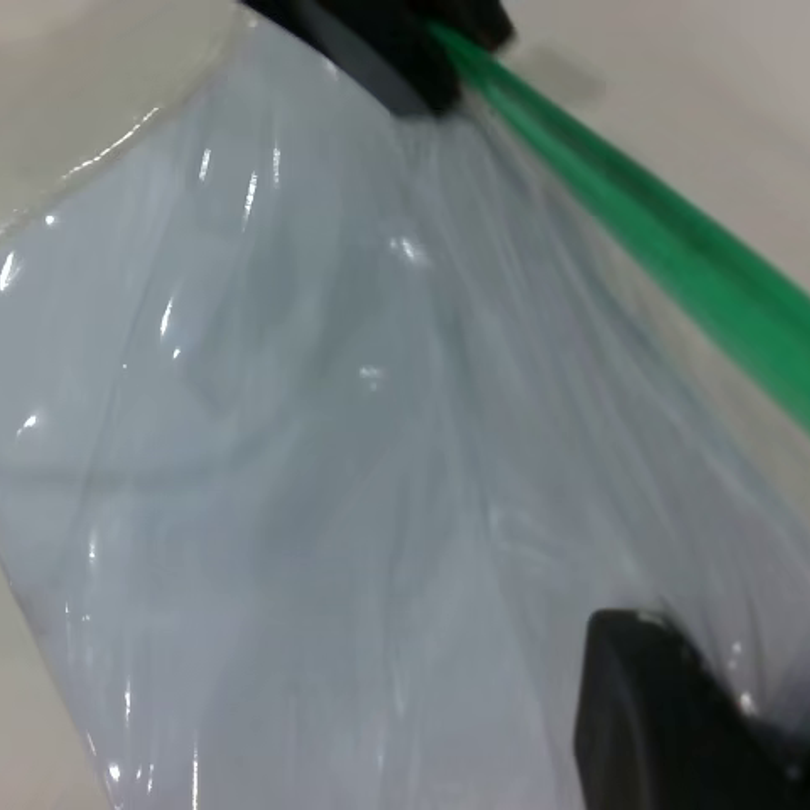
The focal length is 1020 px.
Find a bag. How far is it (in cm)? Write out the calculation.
Pixel: (297, 475)
Endpoints: (22, 609), (642, 319)
Apparent size = √((642 − 22)² + (609 − 319)²) = 684 px
Physical size ≈ 19.0 cm
Depth = focal length × physical size / apparent size = 1020 × 19.0 / 684 = 28.3 cm
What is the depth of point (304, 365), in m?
0.293
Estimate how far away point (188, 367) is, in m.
0.305
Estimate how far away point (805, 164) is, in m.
0.273
